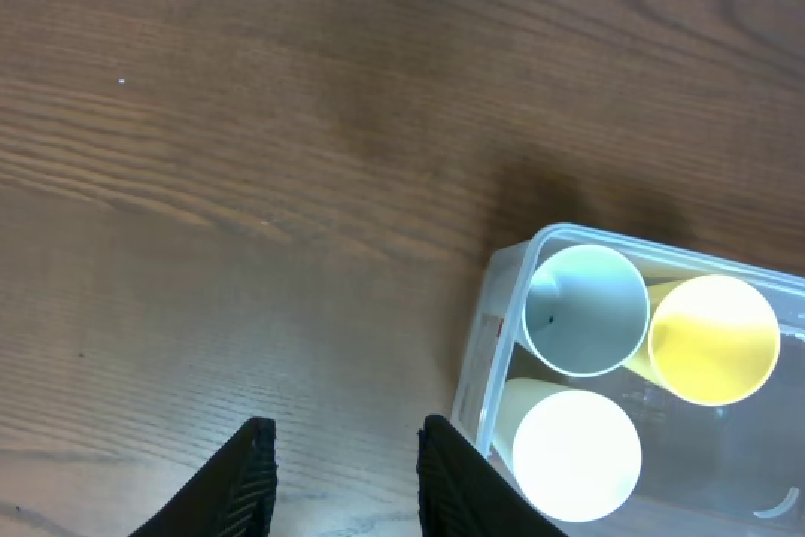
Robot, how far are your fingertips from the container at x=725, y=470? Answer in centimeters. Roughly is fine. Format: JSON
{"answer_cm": 44}
